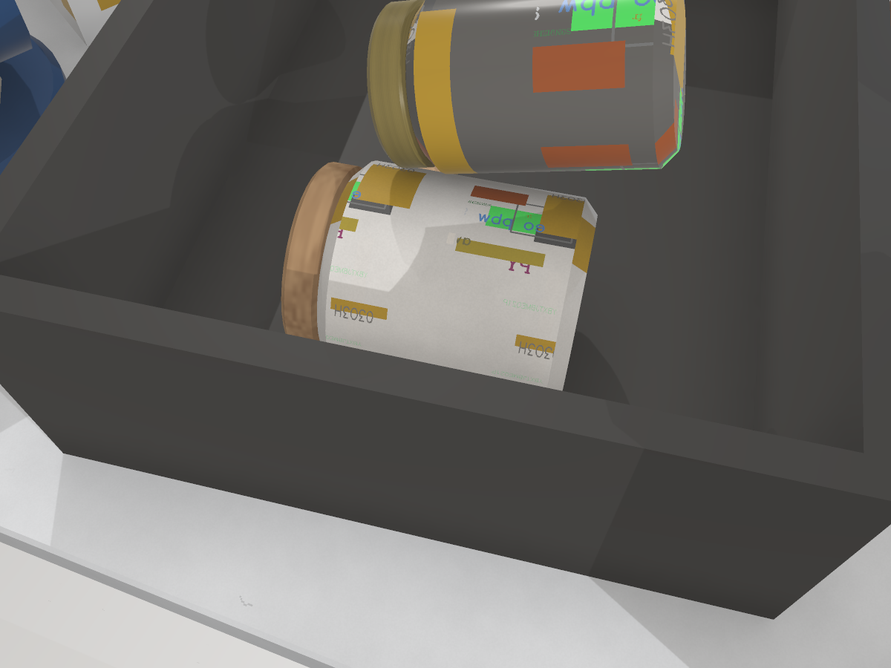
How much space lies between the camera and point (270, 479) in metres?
0.338

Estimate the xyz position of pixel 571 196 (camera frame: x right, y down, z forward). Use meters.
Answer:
(0.050, -0.054, 0.342)

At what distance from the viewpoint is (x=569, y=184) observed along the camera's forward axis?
17.70 inches

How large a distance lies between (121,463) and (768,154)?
356mm

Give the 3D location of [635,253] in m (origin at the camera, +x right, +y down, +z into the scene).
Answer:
(0.093, -0.040, 0.425)

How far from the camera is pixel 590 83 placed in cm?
28.5

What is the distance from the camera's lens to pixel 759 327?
40.0 centimetres

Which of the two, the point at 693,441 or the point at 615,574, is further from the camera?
the point at 615,574

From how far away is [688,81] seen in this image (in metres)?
0.490

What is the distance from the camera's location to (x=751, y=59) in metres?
0.500

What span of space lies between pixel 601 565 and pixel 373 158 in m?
0.244

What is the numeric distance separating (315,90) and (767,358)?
28.4cm

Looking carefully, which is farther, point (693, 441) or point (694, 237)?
point (694, 237)

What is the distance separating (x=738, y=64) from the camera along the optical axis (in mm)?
498

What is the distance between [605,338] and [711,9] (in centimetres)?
25.1

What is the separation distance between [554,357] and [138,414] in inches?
6.01

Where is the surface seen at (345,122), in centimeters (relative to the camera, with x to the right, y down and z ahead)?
(-5.5, -11.6, 47.5)

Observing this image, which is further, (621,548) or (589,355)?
(589,355)

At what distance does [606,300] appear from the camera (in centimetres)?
41.0

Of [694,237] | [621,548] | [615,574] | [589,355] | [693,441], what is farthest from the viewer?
[694,237]

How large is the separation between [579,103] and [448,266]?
0.074 meters

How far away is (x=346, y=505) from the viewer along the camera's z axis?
34.2 centimetres

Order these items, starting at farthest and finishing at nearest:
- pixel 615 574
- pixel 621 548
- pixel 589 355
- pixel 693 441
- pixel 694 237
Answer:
1. pixel 694 237
2. pixel 589 355
3. pixel 615 574
4. pixel 621 548
5. pixel 693 441
